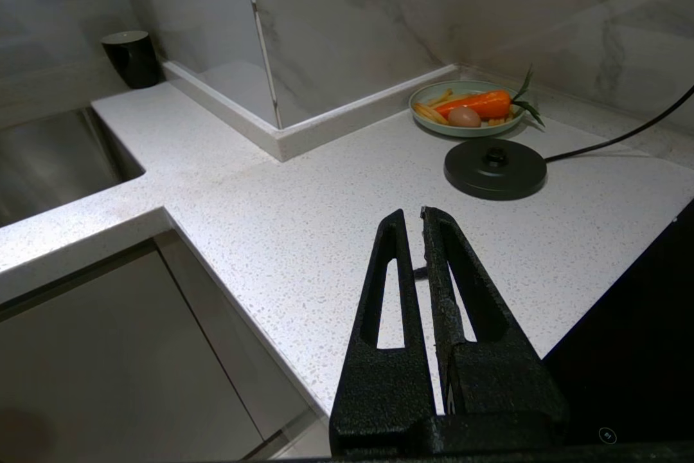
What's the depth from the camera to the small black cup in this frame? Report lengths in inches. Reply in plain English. About 30.8 in from the camera.
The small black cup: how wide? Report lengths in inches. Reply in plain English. roughly 3.2 in
